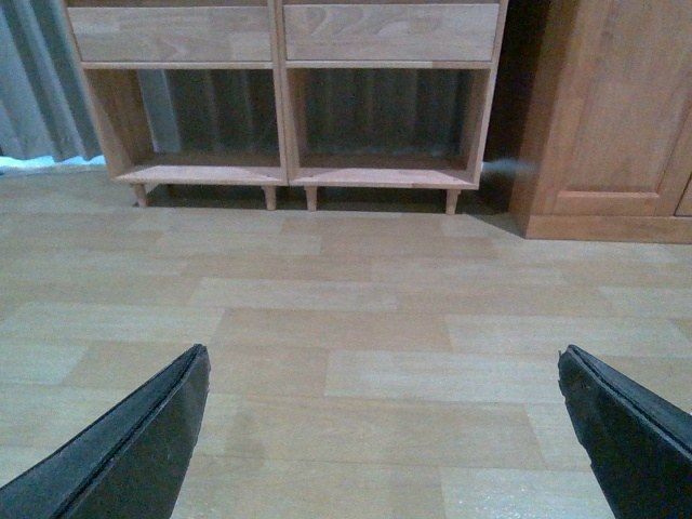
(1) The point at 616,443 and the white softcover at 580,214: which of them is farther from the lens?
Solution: Not found
